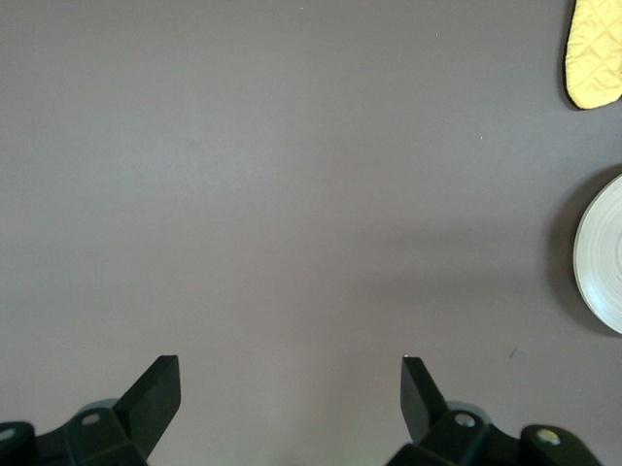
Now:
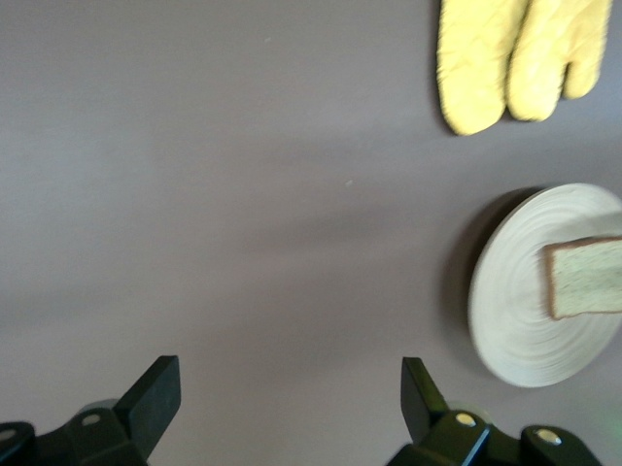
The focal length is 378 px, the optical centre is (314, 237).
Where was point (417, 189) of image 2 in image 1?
[537, 149]
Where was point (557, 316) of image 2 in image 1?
out of view
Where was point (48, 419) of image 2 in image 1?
[260, 262]
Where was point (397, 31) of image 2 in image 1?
[535, 29]
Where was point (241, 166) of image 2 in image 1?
[407, 116]
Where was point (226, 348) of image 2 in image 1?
[375, 242]
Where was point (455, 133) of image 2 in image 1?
[578, 107]
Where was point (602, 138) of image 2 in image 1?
out of view
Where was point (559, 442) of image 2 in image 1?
on the gripper
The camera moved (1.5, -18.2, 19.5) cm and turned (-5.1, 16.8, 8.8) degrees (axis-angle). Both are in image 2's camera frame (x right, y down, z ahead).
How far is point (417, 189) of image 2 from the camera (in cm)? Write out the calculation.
In image 1: (537, 149)
Lens distortion: small
Without the rotation = (537, 149) rotated by (5.1, -16.8, -8.8) degrees = (394, 102)
Shift in y = 102 − 189 = -87 px
Pixels from centre = 102 − 237 = -135 px
Depth = (focal length × move down − pixels from centre × move ahead) / shift = (378 × (-18.2) − (-135) × 19.5) / (-87) = (-6879.6 − (-2632.5)) / (-87) = -4247.1 / (-87) = 48.8 cm
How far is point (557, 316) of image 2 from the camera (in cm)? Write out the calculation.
In image 1: out of view, so can't triangulate
Estimated depth ≈ 55.5 cm
